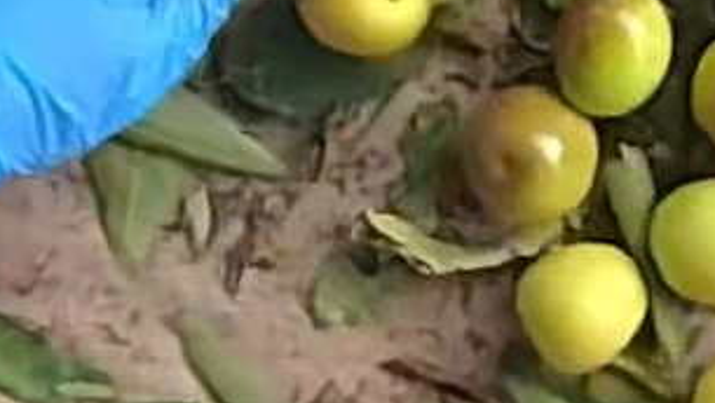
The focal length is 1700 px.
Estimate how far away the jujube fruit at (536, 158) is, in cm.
46.4
